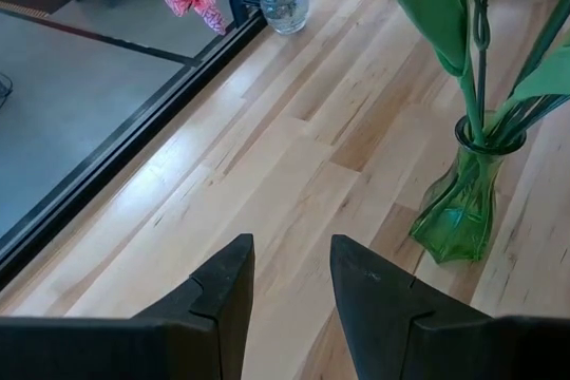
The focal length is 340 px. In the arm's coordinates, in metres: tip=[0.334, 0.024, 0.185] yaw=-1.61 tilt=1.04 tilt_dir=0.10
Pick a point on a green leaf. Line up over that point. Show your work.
Green leaf: pixel (566, 75)
Going straight down, the gripper lands at: (338, 374)
Gap right in the picture: about 0.117 m
Gap up in the picture: about 0.074 m
Picture right, in the arm's axes = (cos(yaw), sin(yaw)) = (cos(-1.61), sin(-1.61)) = (-0.039, -0.999)
Picture up, in the arm's axes = (-sin(yaw), cos(yaw)) = (0.999, -0.039)
Move = gap right * picture right + gap up * picture up = 0.117 * (-0.039, -0.999) + 0.074 * (0.999, -0.039) = (0.069, -0.120) m
Target = tip + move = (0.334, 0.024) + (0.069, -0.120) = (0.403, -0.096) m
Distance to move = sqrt(0.069^2 + (-0.120)^2) = 0.138 m
Lined up already (within 0.02 m)? 0.138 >= 0.02, so no
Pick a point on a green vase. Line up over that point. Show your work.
Green vase: pixel (451, 228)
Going straight down, the gripper lands at: (338, 374)
Gap right in the picture: about 0.102 m
Gap up in the picture: about 0.091 m
Picture right, in the arm's axes = (cos(yaw), sin(yaw)) = (cos(-1.61), sin(-1.61)) = (-0.039, -0.999)
Picture up, in the arm's axes = (-sin(yaw), cos(yaw)) = (0.999, -0.039)
Move = gap right * picture right + gap up * picture up = 0.102 * (-0.039, -0.999) + 0.091 * (0.999, -0.039) = (0.087, -0.105) m
Target = tip + move = (0.334, 0.024) + (0.087, -0.105) = (0.421, -0.081) m
Distance to move = sqrt(0.087^2 + (-0.105)^2) = 0.136 m
Lined up already (within 0.02 m)? 0.136 >= 0.02, so no
